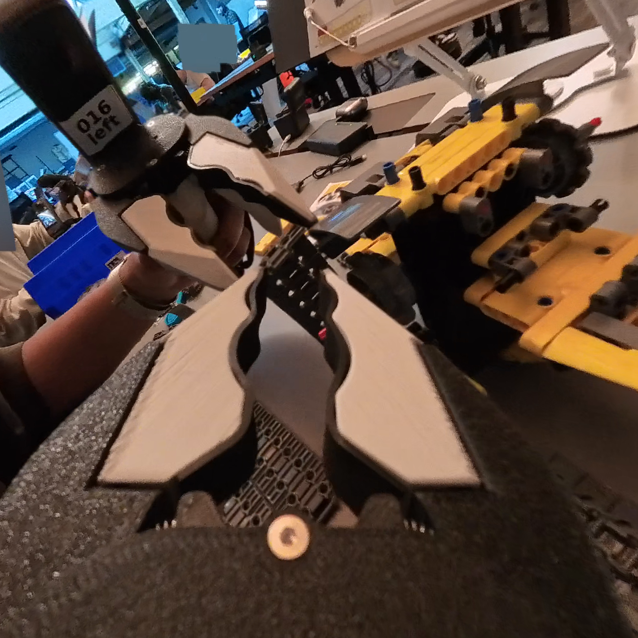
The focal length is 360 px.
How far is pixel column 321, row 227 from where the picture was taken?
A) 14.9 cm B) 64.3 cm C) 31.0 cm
A
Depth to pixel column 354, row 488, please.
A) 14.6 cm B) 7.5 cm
B
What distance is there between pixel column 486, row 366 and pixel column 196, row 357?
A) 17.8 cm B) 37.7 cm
A
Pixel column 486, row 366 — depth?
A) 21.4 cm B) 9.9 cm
A
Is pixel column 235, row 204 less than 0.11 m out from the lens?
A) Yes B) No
B
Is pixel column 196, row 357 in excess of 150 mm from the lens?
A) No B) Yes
A
